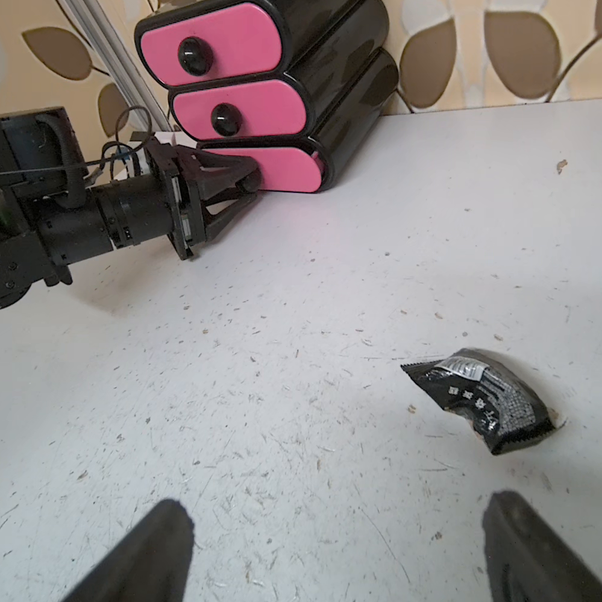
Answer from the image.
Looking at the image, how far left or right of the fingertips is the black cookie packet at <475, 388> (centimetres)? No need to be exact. 8 cm to the right.
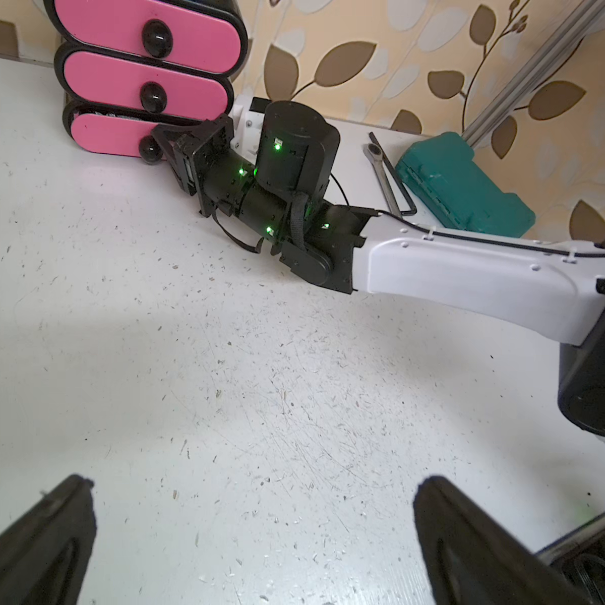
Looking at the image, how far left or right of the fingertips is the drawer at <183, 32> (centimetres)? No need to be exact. 8 cm to the left.
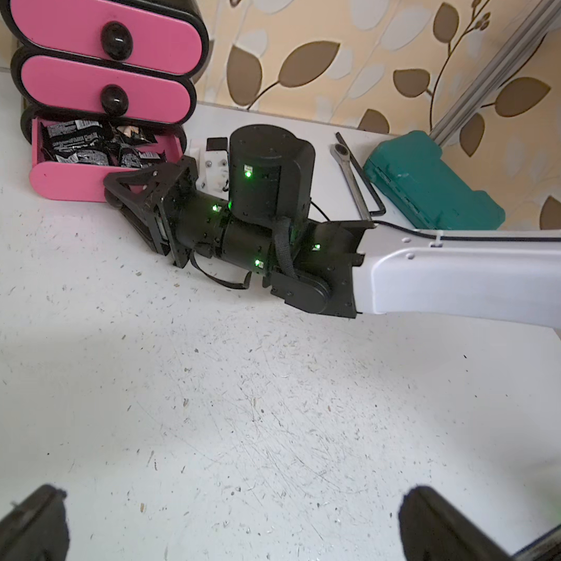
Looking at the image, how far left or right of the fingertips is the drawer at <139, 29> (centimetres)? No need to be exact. 10 cm to the left.
